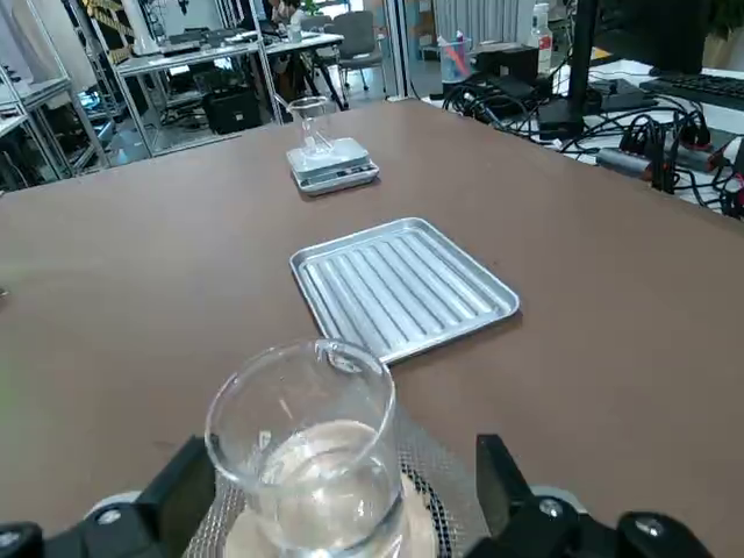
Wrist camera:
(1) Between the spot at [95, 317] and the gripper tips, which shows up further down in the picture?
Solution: the gripper tips
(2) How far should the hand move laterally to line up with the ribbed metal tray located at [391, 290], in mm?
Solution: 28 mm right
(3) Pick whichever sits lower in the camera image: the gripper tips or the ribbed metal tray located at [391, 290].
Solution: the gripper tips
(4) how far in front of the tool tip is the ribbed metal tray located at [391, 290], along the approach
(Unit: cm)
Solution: roughly 36.8 cm
